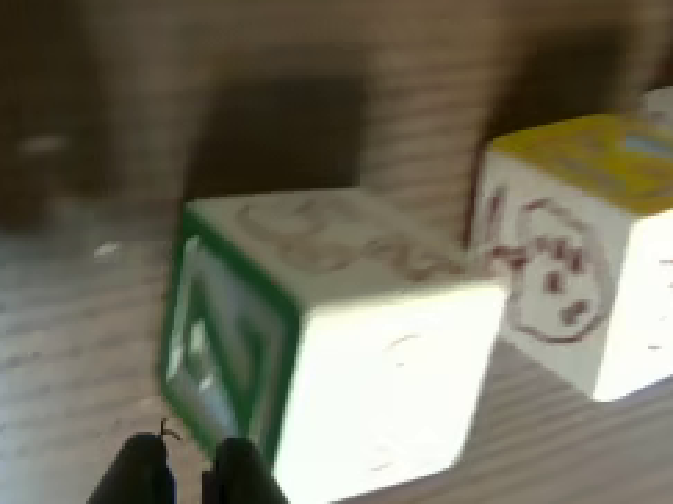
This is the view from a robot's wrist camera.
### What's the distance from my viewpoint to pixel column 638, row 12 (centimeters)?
15.8 cm

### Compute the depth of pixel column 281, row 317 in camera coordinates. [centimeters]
10.1 cm

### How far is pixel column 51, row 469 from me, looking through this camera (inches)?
4.9 in

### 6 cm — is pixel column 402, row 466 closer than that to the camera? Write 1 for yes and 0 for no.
0

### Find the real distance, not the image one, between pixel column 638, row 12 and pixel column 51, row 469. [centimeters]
11.9 cm

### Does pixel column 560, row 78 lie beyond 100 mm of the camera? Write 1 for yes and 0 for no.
1

